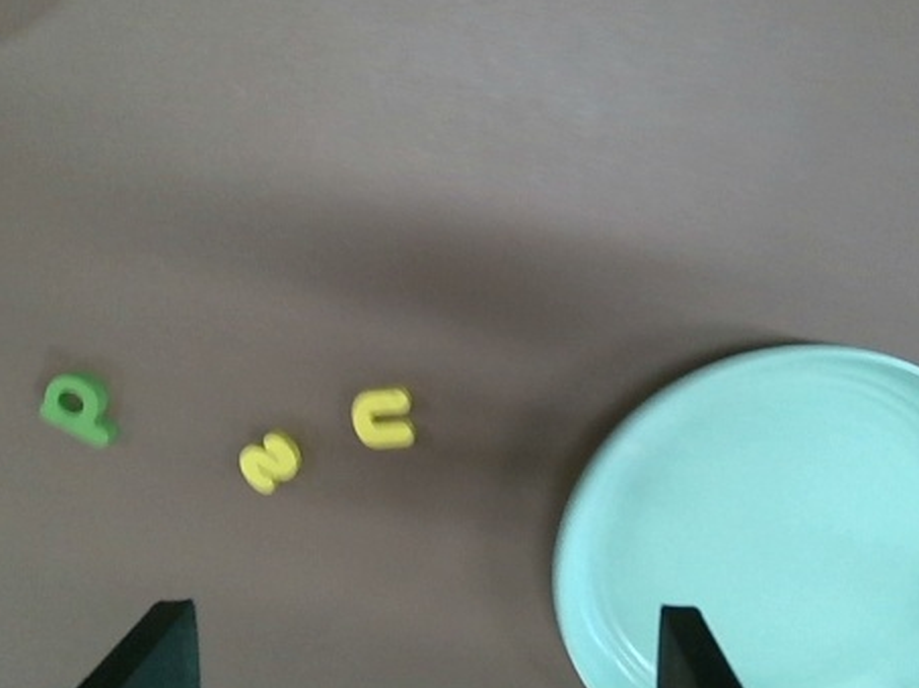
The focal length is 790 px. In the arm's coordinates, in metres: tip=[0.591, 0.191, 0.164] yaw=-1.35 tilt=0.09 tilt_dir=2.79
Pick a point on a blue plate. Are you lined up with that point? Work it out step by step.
Blue plate: pixel (851, 518)
Spot straight below the gripper: (478, 402)
Offset right in the image: about 0.159 m
Offset up in the image: about -0.050 m
Image right, in the arm's axes = (cos(yaw), sin(yaw)) = (cos(-1.35), sin(-1.35)) = (0.219, -0.976)
Image up, in the arm's axes = (-sin(yaw), cos(yaw)) = (0.976, 0.219)
Move = offset right * image right + offset up * image up = 0.159 * (0.219, -0.976) + (-0.050) * (0.976, 0.219) = (-0.014, -0.166) m
Target = tip + move = (0.591, 0.191) + (-0.014, -0.166) = (0.577, 0.025) m
Length of the move = sqrt((-0.014)^2 + (-0.166)^2) = 0.167 m
Lined up (within 0.02 m)? 0.167 >= 0.02, so no
